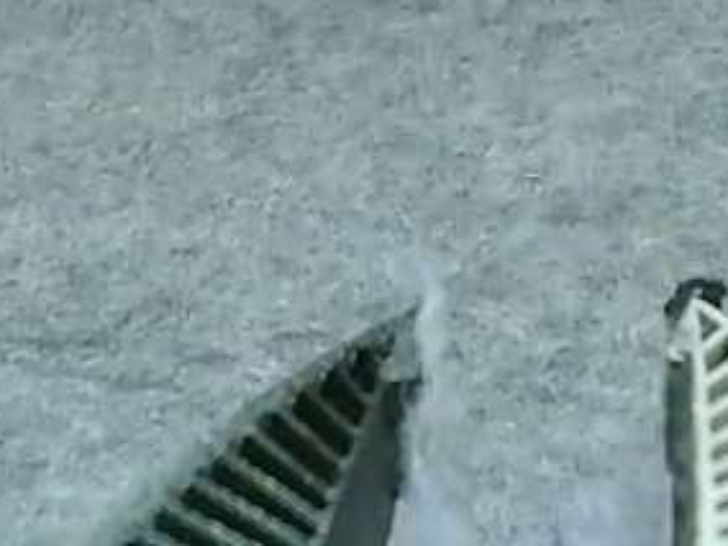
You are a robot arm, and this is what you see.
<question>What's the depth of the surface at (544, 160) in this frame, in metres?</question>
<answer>about 0.232 metres</answer>
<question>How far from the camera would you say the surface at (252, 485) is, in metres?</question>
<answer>about 0.109 metres</answer>
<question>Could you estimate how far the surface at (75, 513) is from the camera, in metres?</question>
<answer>about 0.223 metres</answer>
